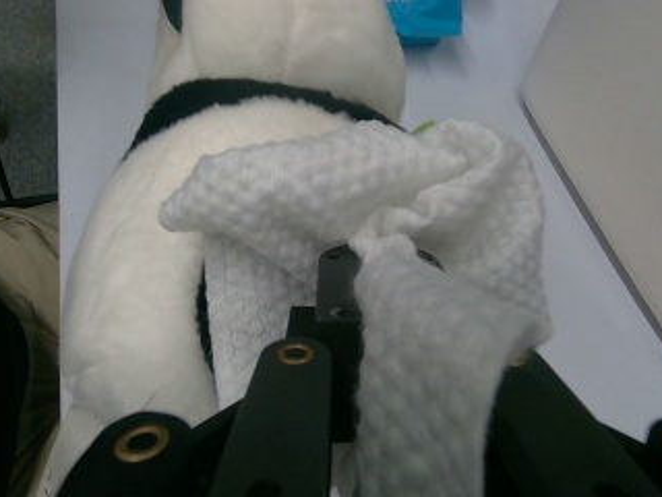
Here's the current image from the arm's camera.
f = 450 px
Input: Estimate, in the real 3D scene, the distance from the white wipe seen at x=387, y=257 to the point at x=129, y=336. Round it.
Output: 7 centimeters
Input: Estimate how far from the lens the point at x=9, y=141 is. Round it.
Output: 115 centimeters
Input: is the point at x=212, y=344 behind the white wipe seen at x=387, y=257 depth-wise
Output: yes
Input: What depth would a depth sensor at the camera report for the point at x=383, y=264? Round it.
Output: 9 centimeters
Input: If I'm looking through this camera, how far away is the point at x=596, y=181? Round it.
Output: 27 centimeters
